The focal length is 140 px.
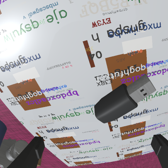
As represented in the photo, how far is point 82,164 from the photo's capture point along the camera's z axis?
0.461 feet

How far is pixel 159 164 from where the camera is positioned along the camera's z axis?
26.0cm

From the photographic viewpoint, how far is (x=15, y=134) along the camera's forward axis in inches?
6.20

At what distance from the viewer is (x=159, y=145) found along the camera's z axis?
0.080 metres

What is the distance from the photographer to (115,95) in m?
0.065

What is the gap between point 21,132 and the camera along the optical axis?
0.153m

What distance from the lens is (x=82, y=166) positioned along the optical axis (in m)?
0.224

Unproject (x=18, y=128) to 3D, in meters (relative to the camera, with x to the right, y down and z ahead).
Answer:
(-0.080, 0.054, 0.147)

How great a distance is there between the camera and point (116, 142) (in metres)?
0.107

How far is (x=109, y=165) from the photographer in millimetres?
227

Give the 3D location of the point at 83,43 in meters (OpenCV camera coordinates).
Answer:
(0.000, -0.017, 0.056)

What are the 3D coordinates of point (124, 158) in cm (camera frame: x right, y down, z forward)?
(4.6, 8.4, 13.3)
